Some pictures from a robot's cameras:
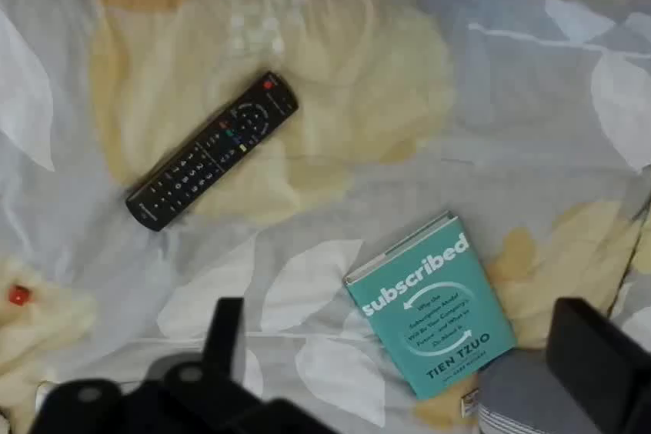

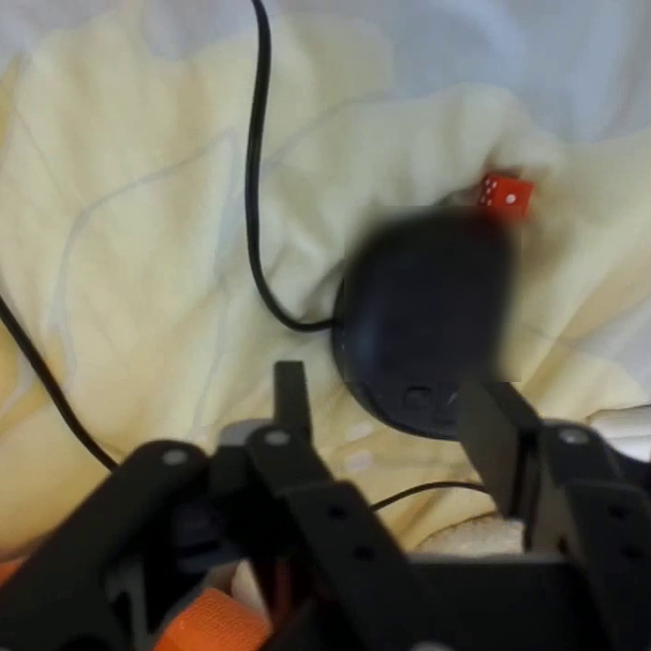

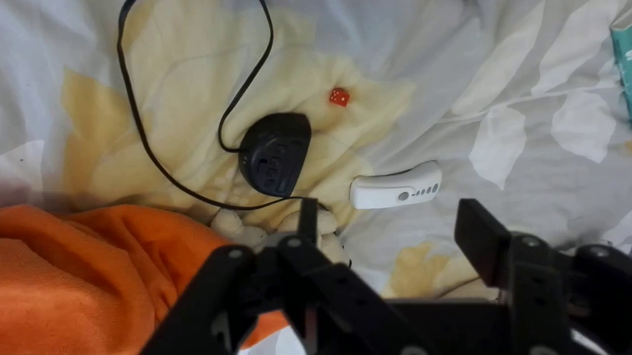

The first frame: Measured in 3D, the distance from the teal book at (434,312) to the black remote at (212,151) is 37 centimetres.
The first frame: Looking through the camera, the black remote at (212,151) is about 60 centimetres away.
